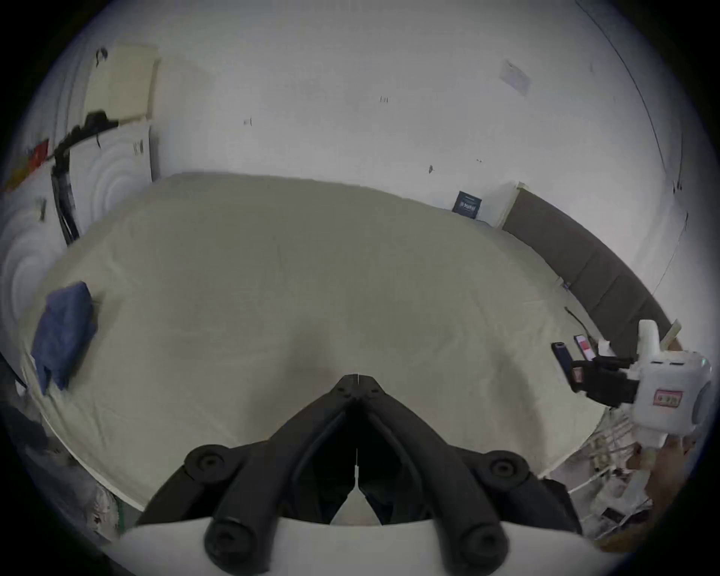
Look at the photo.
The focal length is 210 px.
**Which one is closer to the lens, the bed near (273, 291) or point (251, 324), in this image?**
Point (251, 324) is closer.

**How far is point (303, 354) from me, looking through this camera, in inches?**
Roughly 10.1 in from the viewpoint.

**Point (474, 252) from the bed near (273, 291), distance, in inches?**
It comes to 24.8 in.

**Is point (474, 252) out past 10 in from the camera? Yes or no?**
Yes.

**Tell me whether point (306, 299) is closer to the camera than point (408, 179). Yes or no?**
Yes.

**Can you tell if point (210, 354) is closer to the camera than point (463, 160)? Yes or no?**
Yes.

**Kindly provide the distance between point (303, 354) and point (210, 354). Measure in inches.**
That's roughly 4.8 in.

